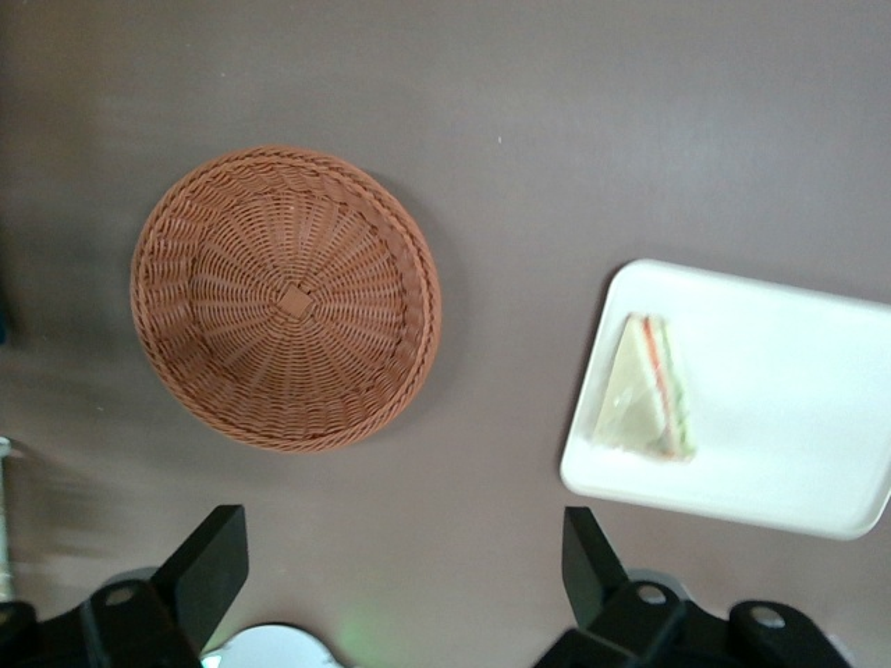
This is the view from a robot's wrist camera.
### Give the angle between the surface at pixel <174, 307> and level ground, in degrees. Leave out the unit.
56

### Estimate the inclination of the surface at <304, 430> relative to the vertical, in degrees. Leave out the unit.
31

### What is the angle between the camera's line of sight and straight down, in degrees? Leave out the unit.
15

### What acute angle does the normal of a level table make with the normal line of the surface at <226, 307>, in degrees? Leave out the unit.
1

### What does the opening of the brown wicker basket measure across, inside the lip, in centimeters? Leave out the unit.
27.5

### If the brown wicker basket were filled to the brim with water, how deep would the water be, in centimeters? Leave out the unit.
4.1

